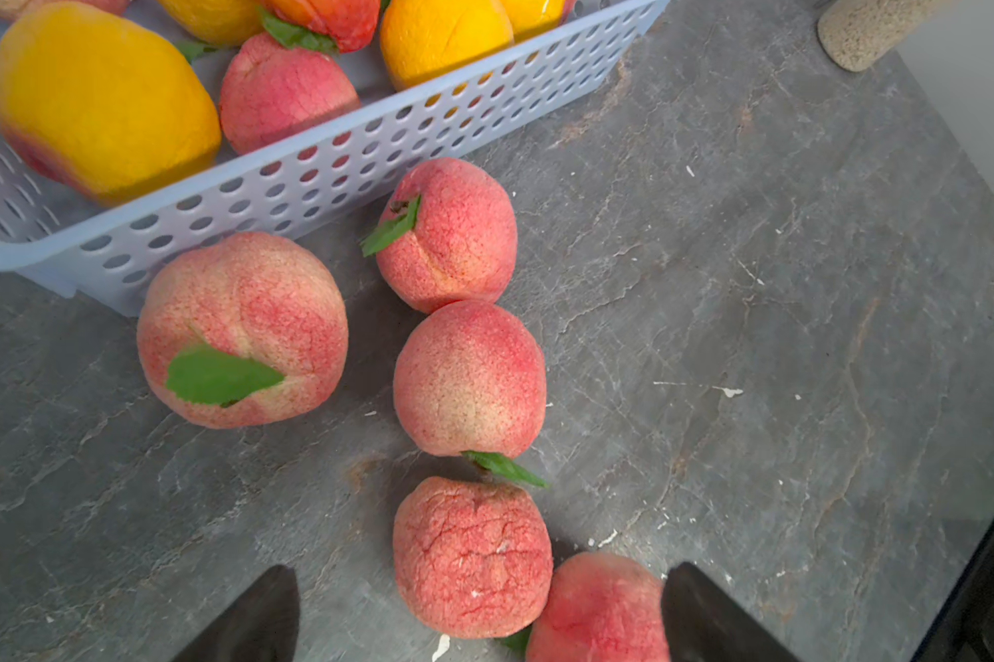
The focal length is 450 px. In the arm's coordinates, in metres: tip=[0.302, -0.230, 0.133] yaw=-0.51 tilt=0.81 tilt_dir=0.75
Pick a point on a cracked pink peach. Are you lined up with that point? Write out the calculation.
Cracked pink peach: at (472, 555)
Where the gripper would land, going straight down: (411, 535)
Offset right in the image ~ 0.023 m
Offset up in the image ~ -0.008 m
Image right, in the arm's axes = (cos(yaw), sin(yaw)) = (cos(-0.51), sin(-0.51)) = (0.873, -0.488)
Image up, in the arm's axes = (-sin(yaw), cos(yaw)) = (0.488, 0.873)
Move = offset right * image right + offset up * image up = 0.023 * (0.873, -0.488) + (-0.008) * (0.488, 0.873) = (0.016, -0.018) m
Goal = tip + move = (0.302, -0.230) + (0.016, -0.018) = (0.318, -0.248) m
Distance to move = sqrt(0.016**2 + (-0.018)**2) = 0.024 m
Lined up (within 0.02 m)? 0.024 >= 0.02, so no
